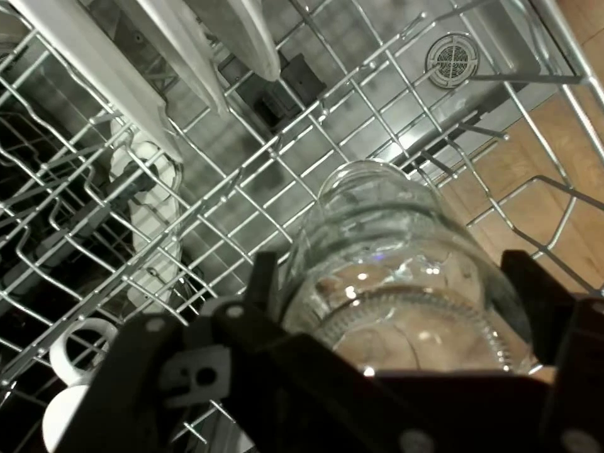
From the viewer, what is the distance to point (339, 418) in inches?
2.99

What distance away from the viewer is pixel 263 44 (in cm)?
22.2

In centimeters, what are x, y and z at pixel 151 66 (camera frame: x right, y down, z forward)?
(-11.5, -12.3, 35.5)

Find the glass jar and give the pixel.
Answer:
[397, 270]

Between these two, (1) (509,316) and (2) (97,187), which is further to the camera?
(2) (97,187)

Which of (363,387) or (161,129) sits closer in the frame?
(363,387)

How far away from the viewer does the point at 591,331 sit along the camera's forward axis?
107 mm

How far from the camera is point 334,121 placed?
1.225 feet

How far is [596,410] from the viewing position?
76mm

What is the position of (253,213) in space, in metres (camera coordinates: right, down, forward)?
(-0.041, -0.011, 0.392)

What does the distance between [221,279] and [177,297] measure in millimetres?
64

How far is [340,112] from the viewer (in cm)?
37.5

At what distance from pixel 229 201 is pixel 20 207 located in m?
0.18

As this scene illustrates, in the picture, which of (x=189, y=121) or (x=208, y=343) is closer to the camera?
(x=208, y=343)

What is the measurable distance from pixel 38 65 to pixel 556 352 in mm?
397

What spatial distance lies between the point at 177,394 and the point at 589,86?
0.22 metres

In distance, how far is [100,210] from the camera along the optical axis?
364 mm

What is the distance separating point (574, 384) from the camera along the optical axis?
0.08 meters
